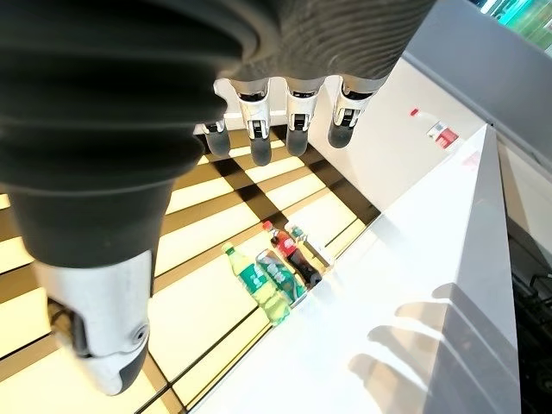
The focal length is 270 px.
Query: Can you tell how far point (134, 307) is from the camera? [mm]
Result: About 76 mm.
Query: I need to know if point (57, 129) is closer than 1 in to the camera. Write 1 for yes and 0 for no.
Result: 0
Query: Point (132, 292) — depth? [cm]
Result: It's roughly 7.3 cm from the lens.
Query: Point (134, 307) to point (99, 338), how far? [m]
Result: Looks like 0.011 m.
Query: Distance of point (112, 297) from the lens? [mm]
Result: 70 mm.
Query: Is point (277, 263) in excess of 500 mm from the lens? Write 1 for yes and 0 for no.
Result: 1
